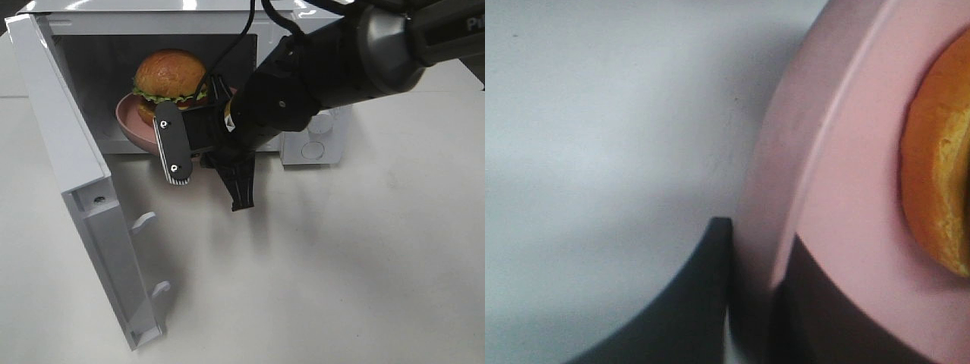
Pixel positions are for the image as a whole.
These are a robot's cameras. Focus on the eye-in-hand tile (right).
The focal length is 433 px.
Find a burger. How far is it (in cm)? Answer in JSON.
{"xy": [957, 164], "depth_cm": 13.0}
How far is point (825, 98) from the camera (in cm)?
8.1
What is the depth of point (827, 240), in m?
0.129
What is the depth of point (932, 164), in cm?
13.1
